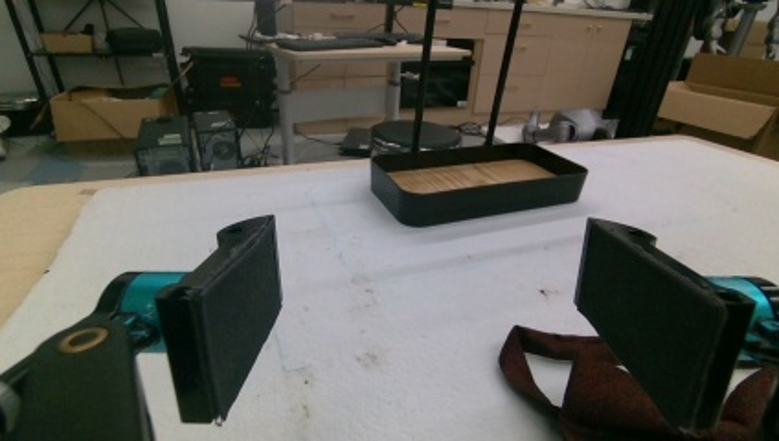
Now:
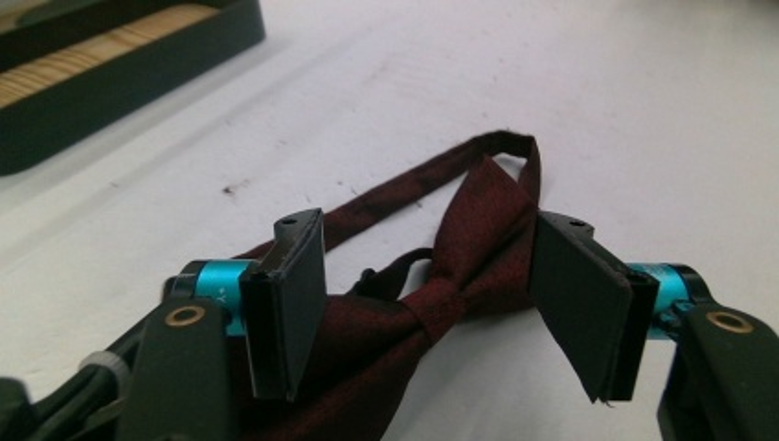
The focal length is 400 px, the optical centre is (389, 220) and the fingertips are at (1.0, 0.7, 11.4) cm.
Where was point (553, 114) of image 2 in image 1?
out of view
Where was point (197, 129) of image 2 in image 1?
[523, 244]
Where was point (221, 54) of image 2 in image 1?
[546, 201]
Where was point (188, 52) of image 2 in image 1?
[528, 194]
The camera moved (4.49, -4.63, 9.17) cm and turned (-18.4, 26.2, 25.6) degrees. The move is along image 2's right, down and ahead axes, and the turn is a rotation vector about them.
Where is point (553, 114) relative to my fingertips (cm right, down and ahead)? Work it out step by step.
Same point in image 1: out of view, so can't triangulate
Depth by eye ≈ 22.4 cm
Right of the camera = (x - centre x) · depth / focal length = (553 - 389) · 22.4 / 400 = 9.2 cm
Down from the camera = (y - centre y) · depth / focal length = (114 - 220) · 22.4 / 400 = -5.9 cm
From the fingertips = (right, down, depth) - fingertips = (9.2, -5.9, 22.4) - (1.0, 0.7, 11.4) = (8.2, -6.6, 11.0) cm
Between the fingers? no
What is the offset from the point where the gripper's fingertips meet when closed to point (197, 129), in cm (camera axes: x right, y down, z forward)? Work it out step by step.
Same point in image 1: (523, 244)
Lens distortion: small
Without the rotation = (523, 244) rotated by (18.4, -26.2, -25.6) degrees = (309, 97)
Shift in x = 309 - 197 = 112 px
Pixels from centre = 309 - 389 = -80 px
Depth = (focal length · move right - pixels from centre · move ahead) / shift = (400 · 4.49 - (-80) · 9.17) / 112 = (1796 - (-733.6)) / 112 = 2529.6 / 112 = 22.6 cm
Right of the camera = (x - centre x) · depth / focal length = (197 - 389) · 22.6 / 400 = -10.8 cm
Down from the camera = (y - centre y) · depth / focal length = (129 - 220) · 22.6 / 400 = -5.1 cm
From the fingertips = (right, down, depth) - fingertips = (-10.8, -5.1, 22.6) - (1.0, 0.7, 11.4) = (-11.8, -5.8, 11.2) cm
Between the fingers? no
